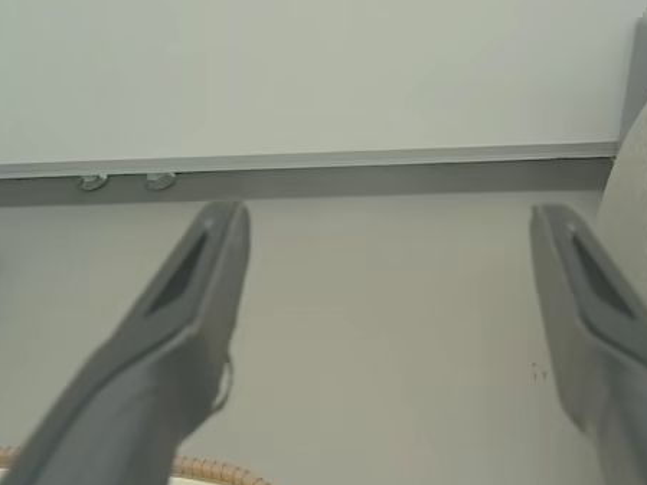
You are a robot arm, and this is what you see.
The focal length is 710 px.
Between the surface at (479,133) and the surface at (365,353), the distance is 26cm.
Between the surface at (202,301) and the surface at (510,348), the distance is 60cm.
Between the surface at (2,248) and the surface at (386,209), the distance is 45cm.
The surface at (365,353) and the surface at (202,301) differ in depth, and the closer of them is the surface at (202,301).
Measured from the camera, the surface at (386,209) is 82cm away.
